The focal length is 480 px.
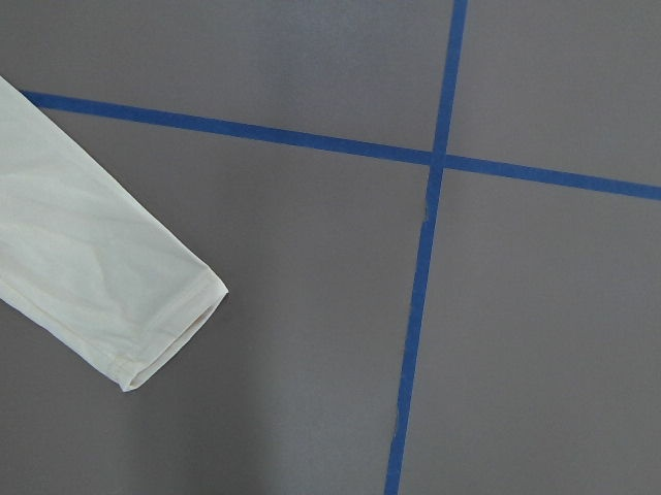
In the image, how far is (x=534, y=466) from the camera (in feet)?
1.152

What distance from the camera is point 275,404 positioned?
340mm

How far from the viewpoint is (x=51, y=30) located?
33.1 centimetres

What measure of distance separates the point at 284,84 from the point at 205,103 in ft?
0.189

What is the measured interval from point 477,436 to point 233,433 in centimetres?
17.6

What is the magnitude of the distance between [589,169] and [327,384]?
0.248 meters

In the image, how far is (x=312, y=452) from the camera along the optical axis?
0.342m

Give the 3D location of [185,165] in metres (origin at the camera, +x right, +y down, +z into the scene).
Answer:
(-0.103, -0.057, 0.337)

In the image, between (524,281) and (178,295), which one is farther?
(524,281)

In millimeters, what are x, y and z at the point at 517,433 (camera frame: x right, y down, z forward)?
(137, 138, 350)

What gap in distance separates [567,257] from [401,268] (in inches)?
4.87

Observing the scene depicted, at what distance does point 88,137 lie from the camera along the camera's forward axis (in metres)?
0.334

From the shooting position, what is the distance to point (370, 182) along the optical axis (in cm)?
34.3

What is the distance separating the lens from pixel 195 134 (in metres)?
0.337

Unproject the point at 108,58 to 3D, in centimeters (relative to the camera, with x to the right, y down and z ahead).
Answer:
(-15.6, -13.1, 33.3)

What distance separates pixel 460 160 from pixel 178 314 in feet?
0.745

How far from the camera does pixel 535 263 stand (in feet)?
1.149

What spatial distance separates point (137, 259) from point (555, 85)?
32.4cm

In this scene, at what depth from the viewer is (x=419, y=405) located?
1.135 ft
